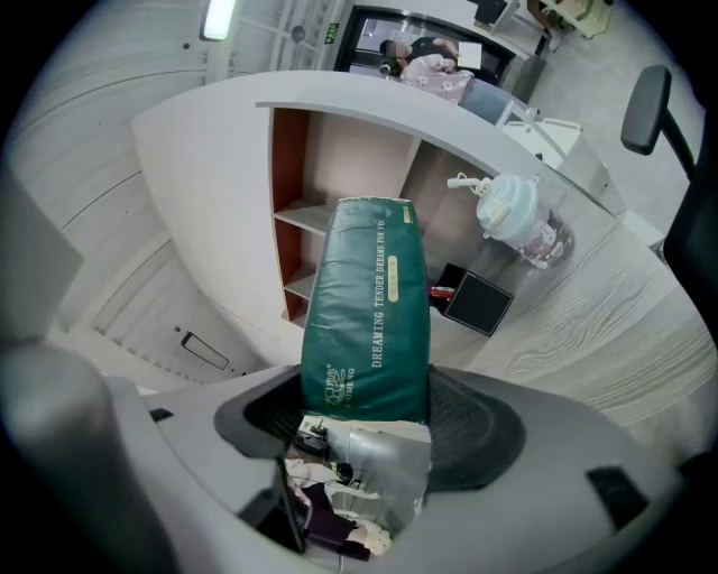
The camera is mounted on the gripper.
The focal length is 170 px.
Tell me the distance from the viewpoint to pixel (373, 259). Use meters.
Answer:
0.099m.
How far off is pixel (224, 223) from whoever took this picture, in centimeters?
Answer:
66.9cm.
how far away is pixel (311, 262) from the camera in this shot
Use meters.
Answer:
0.673m.
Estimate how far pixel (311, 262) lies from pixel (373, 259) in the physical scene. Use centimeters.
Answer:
61.9cm.
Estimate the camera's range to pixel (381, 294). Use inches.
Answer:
3.6in.
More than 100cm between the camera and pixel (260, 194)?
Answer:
No.
